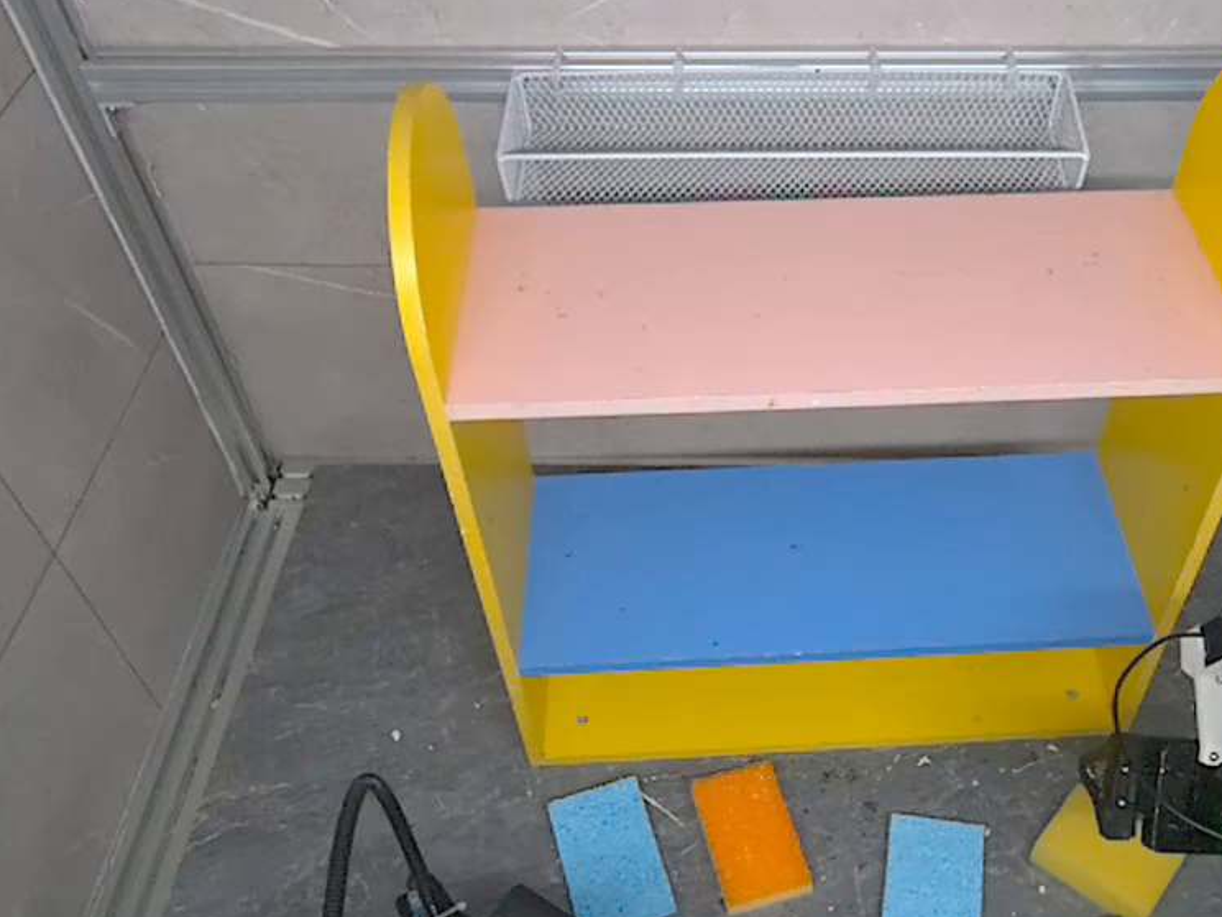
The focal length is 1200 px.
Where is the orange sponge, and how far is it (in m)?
(761, 853), 0.944 m
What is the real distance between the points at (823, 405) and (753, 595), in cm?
25.8
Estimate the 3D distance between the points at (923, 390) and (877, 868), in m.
0.414
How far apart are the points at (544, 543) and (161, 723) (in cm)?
42.3
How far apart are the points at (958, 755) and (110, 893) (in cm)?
71.6
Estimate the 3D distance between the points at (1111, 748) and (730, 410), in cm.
31.3
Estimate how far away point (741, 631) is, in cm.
91.6
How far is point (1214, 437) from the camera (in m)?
0.759
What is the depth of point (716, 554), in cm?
96.3
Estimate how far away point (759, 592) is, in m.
0.937
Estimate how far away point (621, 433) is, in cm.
124.6
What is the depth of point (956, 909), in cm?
91.5
